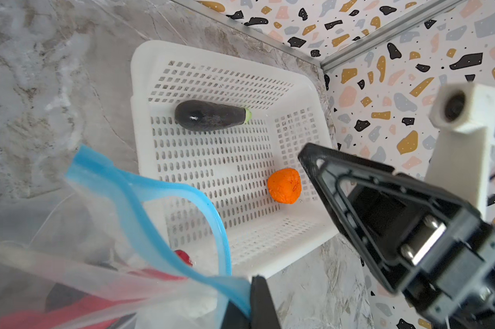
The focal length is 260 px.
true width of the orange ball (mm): 59
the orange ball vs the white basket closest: white basket
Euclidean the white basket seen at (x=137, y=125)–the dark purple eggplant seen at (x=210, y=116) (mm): 151
